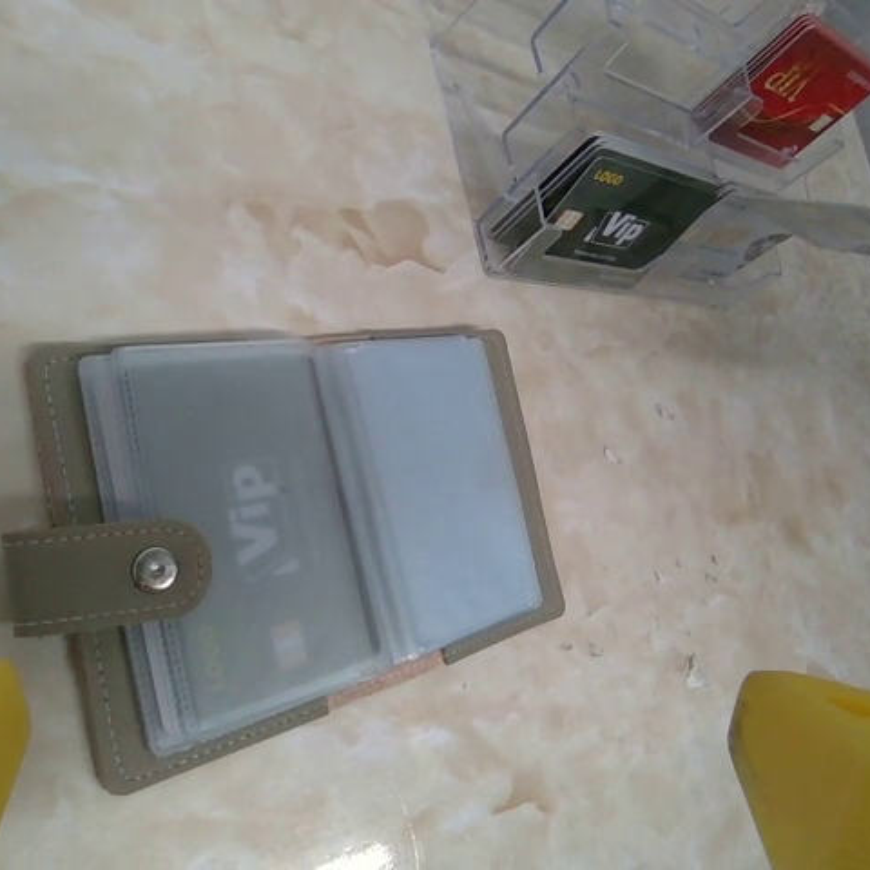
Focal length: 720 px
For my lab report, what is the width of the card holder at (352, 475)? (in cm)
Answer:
That'd be about 10 centimetres.
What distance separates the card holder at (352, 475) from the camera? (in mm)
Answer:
Looks like 204 millimetres.
